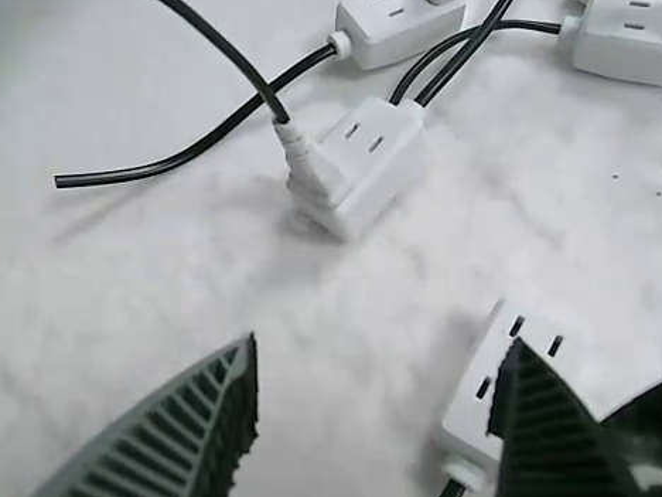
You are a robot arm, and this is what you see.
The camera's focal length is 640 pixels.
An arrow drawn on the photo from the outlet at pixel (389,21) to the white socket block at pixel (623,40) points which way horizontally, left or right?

Right

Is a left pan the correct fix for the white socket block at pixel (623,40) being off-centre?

No

